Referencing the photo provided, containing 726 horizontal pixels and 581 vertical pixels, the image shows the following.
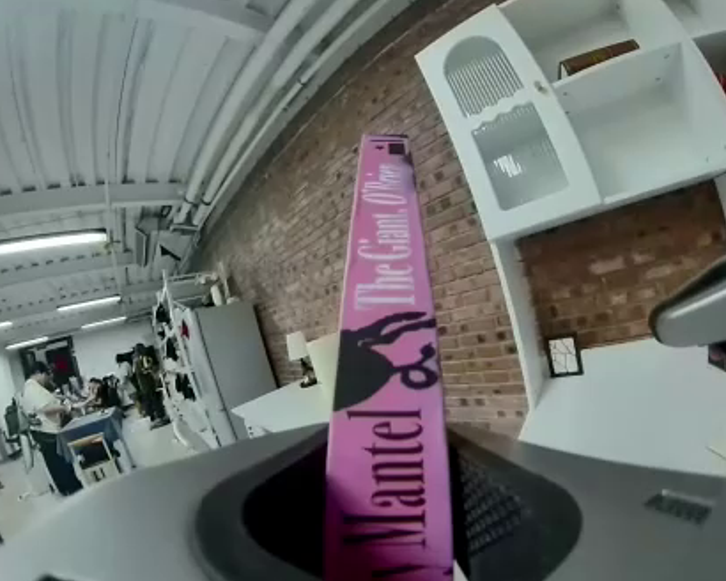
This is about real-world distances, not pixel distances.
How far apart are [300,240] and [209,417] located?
6.212 ft

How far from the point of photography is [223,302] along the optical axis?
2.342 metres

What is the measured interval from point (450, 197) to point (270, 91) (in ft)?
4.019

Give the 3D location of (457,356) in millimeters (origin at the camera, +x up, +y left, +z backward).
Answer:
(-298, -422, -1132)

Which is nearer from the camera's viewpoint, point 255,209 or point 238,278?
point 255,209

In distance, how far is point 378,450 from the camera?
0.228 ft

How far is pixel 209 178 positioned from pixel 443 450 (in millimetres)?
2647

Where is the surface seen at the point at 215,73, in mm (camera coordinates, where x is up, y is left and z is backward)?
(1467, 1013, -1410)

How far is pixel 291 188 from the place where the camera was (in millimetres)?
1748

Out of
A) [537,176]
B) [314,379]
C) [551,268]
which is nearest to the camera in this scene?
[537,176]

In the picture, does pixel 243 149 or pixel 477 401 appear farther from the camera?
pixel 243 149

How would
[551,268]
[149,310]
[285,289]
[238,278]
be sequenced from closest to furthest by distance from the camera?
[551,268], [285,289], [238,278], [149,310]

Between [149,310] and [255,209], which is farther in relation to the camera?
[149,310]

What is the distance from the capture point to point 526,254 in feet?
2.874

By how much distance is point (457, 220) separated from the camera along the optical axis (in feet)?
3.397

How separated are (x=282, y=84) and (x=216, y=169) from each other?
1.000 metres

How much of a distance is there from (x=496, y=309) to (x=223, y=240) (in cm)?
273.9

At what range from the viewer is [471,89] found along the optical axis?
618 mm

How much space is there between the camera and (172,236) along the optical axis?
2851 mm

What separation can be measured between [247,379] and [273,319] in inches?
22.06

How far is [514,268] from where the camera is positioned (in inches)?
30.61

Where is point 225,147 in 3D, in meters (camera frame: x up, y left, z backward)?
(1.081, 1.046, -1.792)

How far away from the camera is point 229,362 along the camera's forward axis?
6.718ft
